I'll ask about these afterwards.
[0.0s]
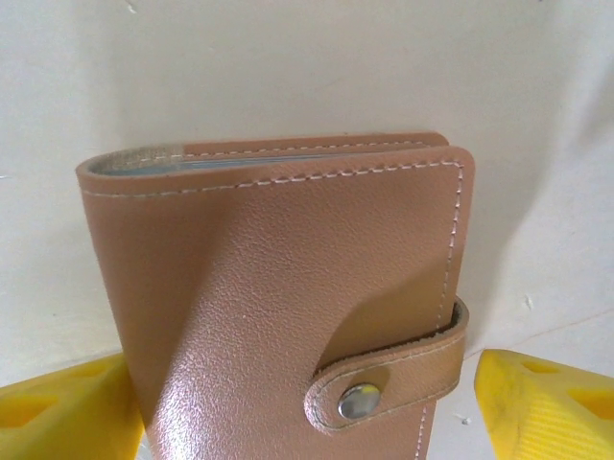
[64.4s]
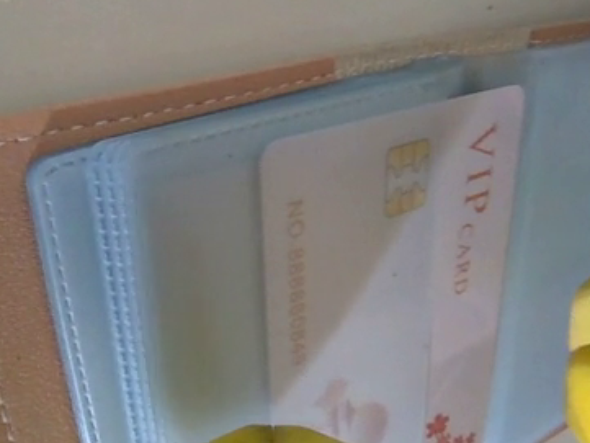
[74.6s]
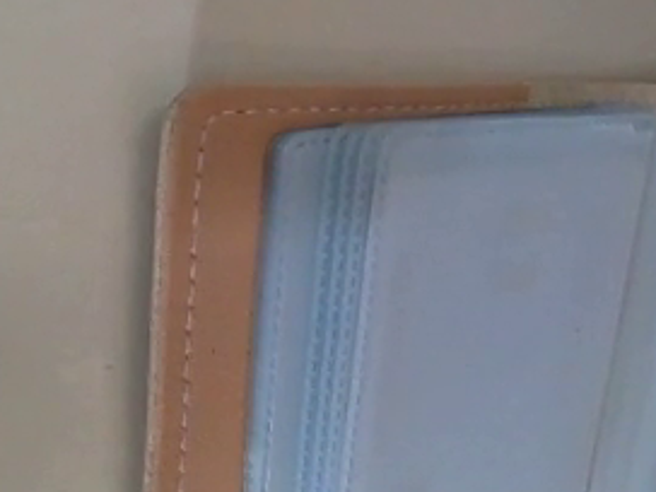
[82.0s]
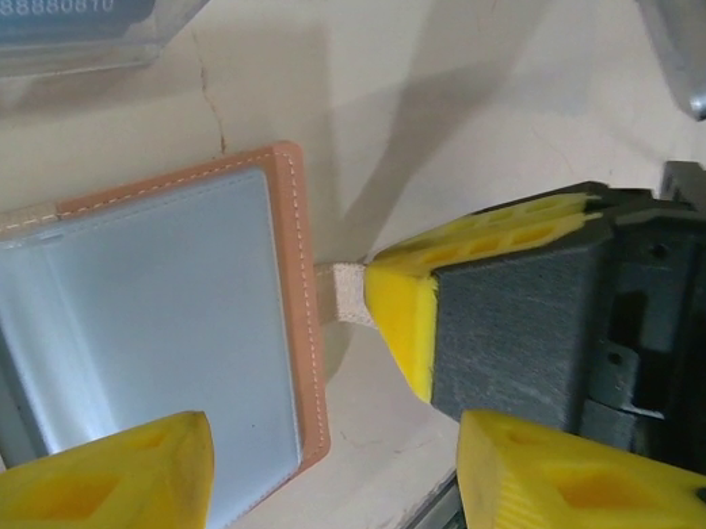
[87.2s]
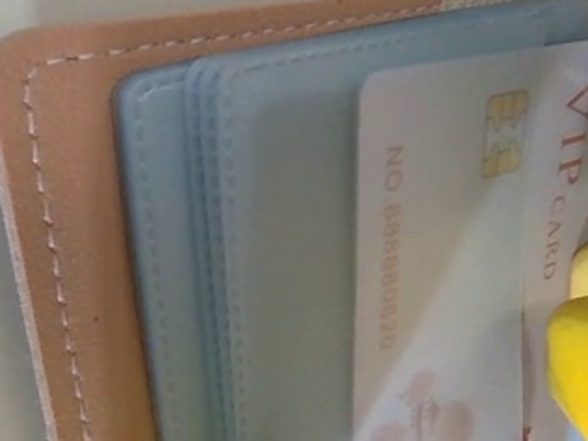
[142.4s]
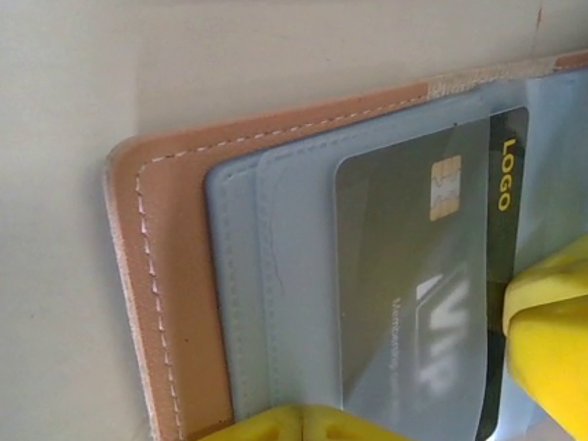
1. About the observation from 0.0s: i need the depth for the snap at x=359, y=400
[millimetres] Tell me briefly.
Somewhere near 84 millimeters.
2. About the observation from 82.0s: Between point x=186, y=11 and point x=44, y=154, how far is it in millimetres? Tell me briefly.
Estimated: 40 millimeters.
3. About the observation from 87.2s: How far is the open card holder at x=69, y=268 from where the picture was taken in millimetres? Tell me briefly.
Around 75 millimeters.
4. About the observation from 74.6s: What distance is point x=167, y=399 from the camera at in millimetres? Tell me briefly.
Somewhere near 105 millimeters.
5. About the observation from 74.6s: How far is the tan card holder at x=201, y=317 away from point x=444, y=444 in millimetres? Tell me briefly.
43 millimeters
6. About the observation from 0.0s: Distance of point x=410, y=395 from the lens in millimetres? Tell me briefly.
It's about 91 millimeters away.
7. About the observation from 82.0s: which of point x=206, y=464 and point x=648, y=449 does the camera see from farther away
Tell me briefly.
Farther: point x=648, y=449
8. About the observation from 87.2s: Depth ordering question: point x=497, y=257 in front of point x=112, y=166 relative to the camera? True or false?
False
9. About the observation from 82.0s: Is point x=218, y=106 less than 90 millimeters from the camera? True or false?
False
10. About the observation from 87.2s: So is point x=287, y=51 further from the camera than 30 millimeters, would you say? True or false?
True
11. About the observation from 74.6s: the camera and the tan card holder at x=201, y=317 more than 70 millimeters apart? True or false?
True
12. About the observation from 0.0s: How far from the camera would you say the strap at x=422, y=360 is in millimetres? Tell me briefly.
Looks like 87 millimeters.
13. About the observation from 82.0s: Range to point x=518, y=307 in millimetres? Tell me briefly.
Somewhere near 117 millimeters.
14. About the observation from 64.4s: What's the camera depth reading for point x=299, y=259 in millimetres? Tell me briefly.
The camera is 93 millimeters from point x=299, y=259.
